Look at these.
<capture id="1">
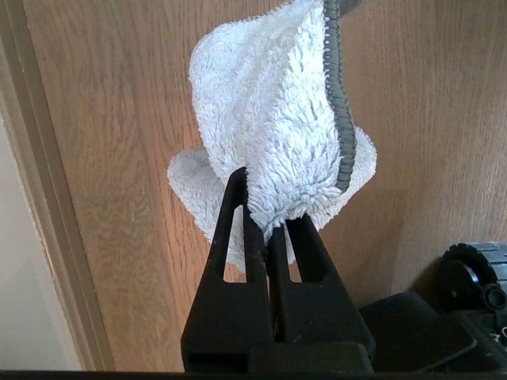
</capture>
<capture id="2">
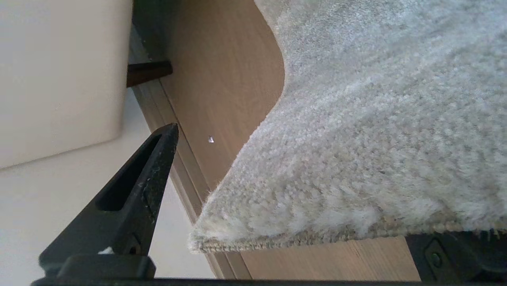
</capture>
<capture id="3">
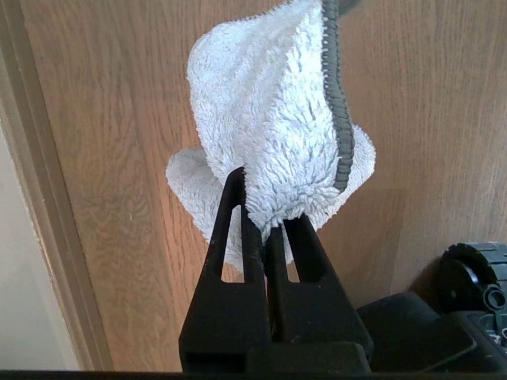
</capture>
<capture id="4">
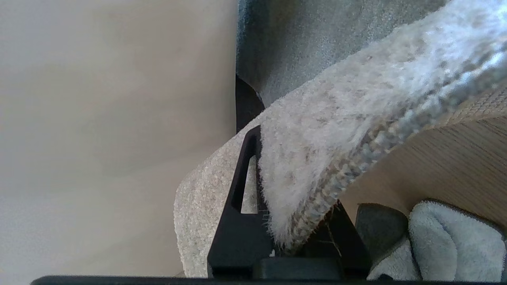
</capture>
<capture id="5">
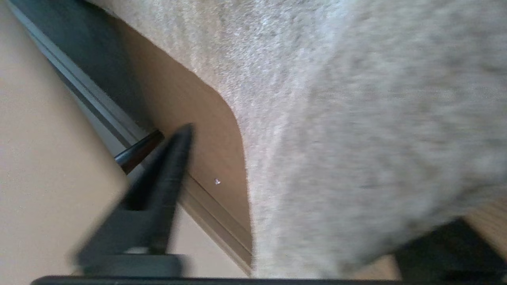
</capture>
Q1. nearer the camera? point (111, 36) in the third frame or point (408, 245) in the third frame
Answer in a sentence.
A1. Weighing point (111, 36) in the third frame against point (408, 245) in the third frame for camera distance, the nearer is point (111, 36) in the third frame.

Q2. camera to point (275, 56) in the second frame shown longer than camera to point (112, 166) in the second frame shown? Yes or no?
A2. no

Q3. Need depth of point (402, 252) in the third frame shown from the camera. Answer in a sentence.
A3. From where the picture was taken, point (402, 252) in the third frame shown is about 55.4 centimetres away.

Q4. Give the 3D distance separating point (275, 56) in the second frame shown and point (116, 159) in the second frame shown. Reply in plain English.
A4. Straight-line distance, point (275, 56) in the second frame shown to point (116, 159) in the second frame shown: 44.9 centimetres.

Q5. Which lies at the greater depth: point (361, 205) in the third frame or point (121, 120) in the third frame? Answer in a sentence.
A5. Of point (361, 205) in the third frame and point (121, 120) in the third frame, the more remote from the camera is point (361, 205) in the third frame.

